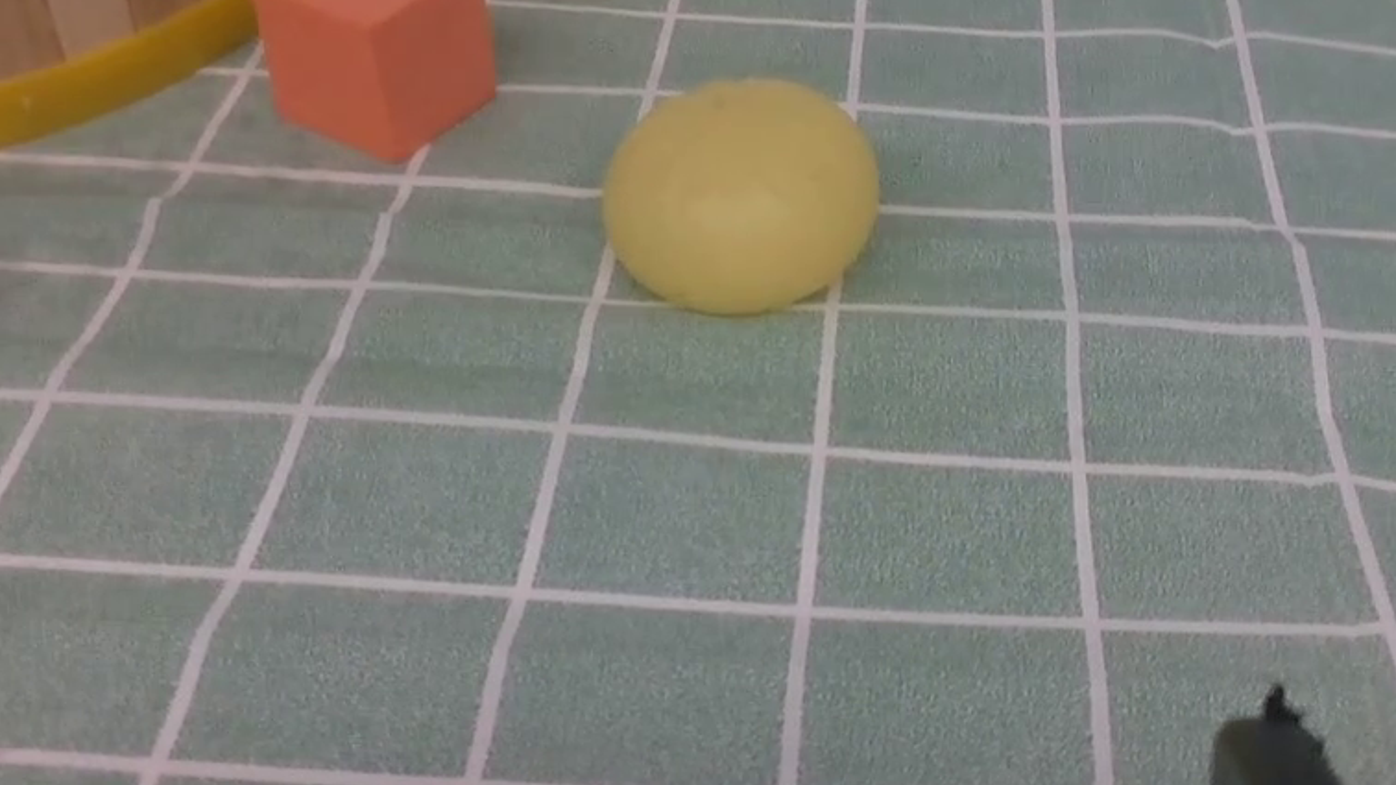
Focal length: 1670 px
[INFO] the yellow bun at (739, 180) physical width (mm): 51
